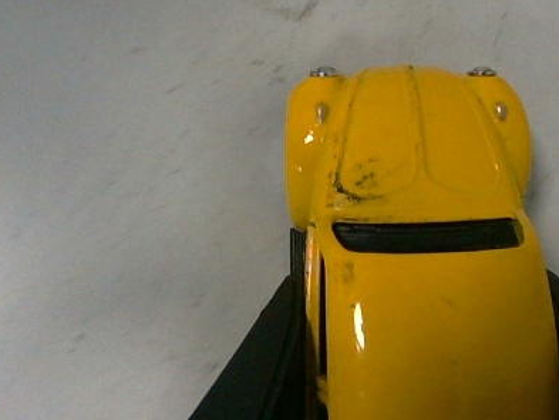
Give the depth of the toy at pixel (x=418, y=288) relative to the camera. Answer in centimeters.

7.9 centimeters

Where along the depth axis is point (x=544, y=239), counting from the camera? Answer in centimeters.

12.0 centimeters

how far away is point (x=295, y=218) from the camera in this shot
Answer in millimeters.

101 millimeters

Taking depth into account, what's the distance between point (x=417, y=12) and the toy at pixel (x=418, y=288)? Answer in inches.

3.0 inches

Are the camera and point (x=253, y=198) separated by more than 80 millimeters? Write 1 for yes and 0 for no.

1

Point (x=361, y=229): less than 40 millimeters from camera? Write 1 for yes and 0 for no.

0

